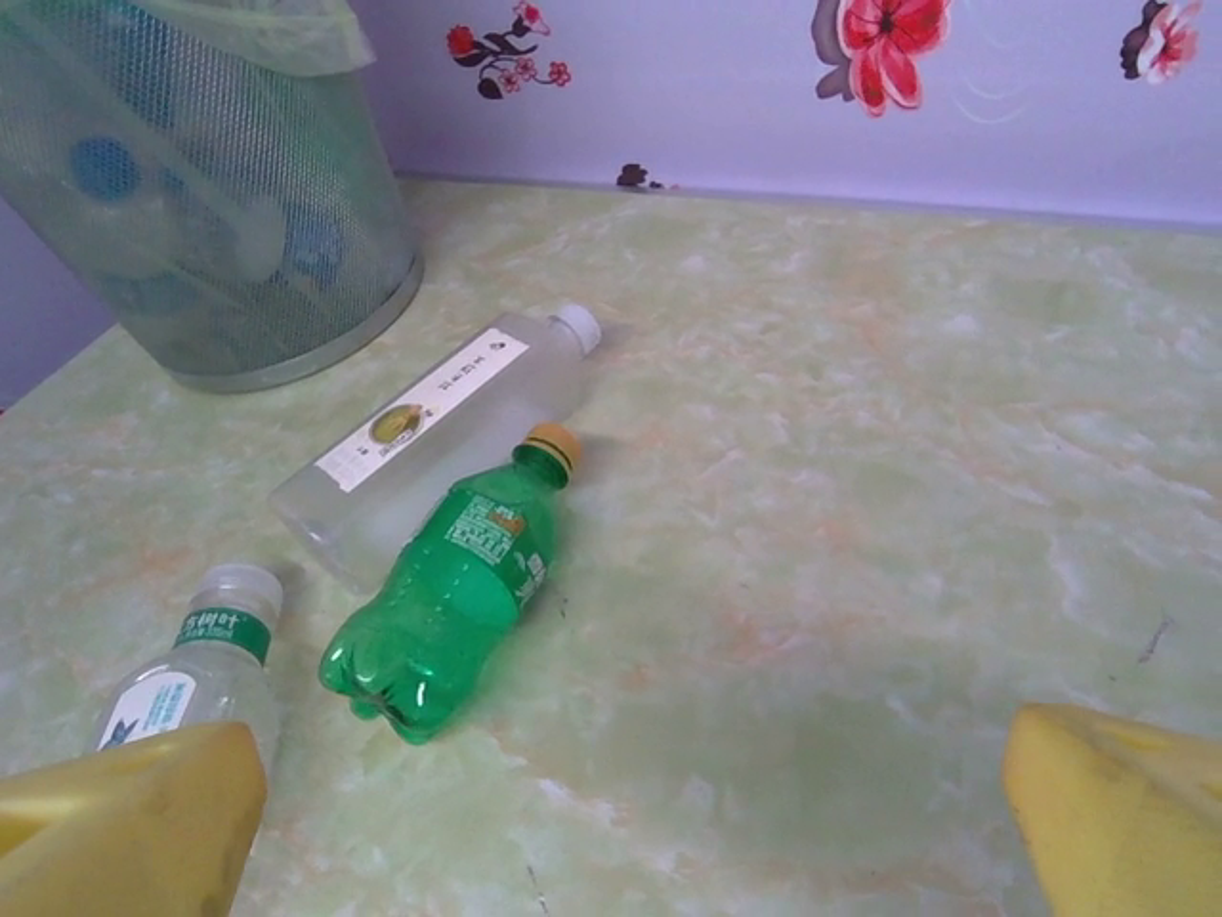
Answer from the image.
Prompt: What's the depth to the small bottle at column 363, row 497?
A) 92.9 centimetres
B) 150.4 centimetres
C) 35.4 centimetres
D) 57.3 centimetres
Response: C

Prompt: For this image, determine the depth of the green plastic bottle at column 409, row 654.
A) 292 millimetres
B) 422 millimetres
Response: A

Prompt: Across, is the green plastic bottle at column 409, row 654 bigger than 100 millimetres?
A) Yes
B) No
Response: B

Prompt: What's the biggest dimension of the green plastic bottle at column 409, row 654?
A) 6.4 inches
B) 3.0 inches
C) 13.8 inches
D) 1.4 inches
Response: A

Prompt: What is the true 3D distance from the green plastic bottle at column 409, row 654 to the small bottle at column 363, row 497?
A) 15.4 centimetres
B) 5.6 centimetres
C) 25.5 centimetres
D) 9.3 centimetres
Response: D

